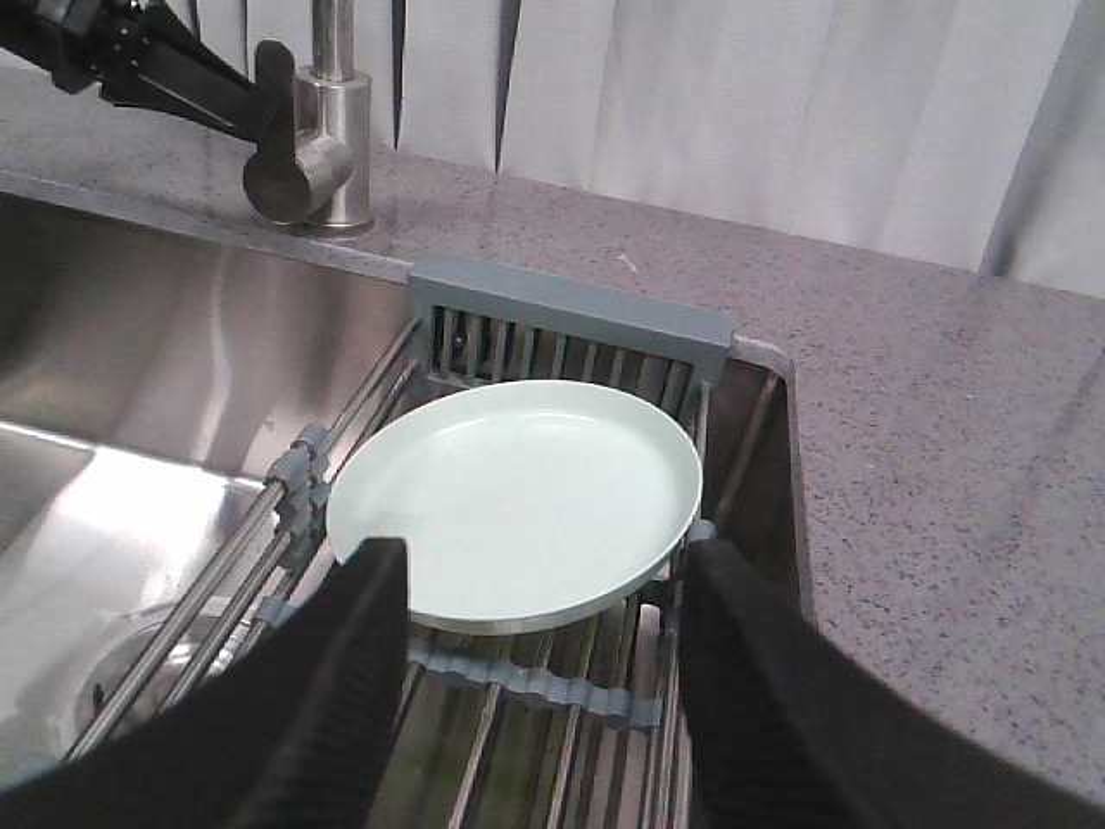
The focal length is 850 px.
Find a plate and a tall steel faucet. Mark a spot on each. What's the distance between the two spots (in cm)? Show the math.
Plate: at (539, 496), depth ≈ 43.8 cm
Tall steel faucet: at (304, 173), depth ≈ 46.9 cm
Difference in the image plane ≈ 21.7 cm
Depth difference = 46.9 − 43.8 = 3.1 cm
Distance = √(difference in the image plane² + depth difference²) = √(21.7² + 3.1²) = 21.9 cm
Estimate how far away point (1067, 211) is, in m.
0.60
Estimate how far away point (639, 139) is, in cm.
63.8
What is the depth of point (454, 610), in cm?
36.8
